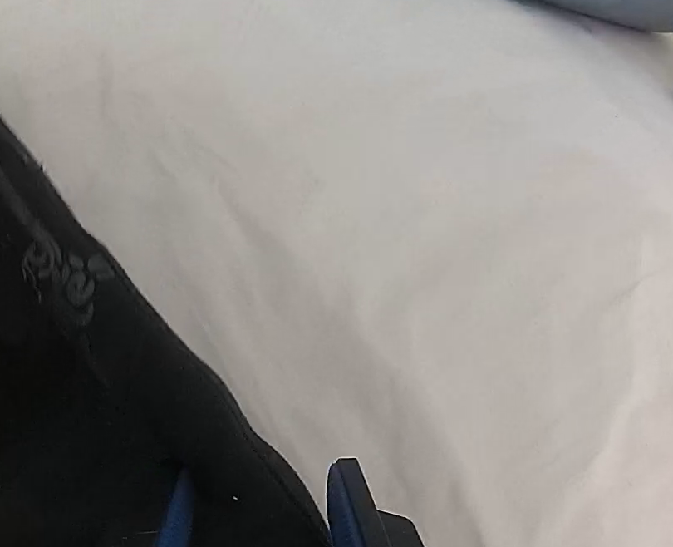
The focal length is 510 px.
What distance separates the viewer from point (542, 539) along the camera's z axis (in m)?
0.241

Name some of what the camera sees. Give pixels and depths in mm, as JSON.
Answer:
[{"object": "bed", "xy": [440, 224], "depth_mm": 326}]

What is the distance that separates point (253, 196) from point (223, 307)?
7.4 cm

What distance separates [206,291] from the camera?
0.842ft

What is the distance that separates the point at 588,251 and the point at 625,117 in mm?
266

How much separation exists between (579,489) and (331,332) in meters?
0.176

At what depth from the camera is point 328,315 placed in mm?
269

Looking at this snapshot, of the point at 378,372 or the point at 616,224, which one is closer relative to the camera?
the point at 378,372

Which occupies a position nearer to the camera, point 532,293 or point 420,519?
point 420,519

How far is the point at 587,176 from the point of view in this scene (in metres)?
0.415

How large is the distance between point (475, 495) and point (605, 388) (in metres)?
0.129

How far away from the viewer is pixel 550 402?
0.285 meters

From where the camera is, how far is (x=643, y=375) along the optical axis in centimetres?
32.1

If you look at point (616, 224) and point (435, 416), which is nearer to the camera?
point (435, 416)

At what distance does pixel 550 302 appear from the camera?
32.4 cm

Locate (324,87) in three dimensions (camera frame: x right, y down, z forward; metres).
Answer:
(-0.006, -0.138, 0.363)

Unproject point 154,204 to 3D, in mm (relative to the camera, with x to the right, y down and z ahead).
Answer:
(-100, -40, 274)

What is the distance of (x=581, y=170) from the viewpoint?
1.366 feet
